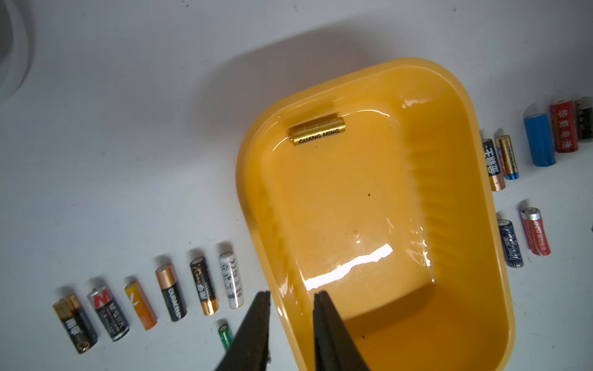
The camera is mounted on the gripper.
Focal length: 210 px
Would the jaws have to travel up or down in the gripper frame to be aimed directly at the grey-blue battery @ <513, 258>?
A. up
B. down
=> B
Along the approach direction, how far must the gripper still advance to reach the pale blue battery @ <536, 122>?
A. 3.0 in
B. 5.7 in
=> B
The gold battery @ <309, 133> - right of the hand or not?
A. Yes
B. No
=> A
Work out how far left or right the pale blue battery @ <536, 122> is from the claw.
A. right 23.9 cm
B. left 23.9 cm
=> A
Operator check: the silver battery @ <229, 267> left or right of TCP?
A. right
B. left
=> B
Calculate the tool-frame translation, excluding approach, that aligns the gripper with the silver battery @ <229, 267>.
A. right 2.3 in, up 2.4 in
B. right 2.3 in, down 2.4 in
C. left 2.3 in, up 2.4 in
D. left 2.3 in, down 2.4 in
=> D
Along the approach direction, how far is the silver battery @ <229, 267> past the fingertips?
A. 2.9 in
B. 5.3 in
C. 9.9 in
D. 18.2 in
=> A
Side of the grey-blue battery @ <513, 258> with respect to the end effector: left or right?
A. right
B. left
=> A
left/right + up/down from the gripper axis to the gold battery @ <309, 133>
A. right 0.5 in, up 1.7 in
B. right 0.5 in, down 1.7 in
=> A
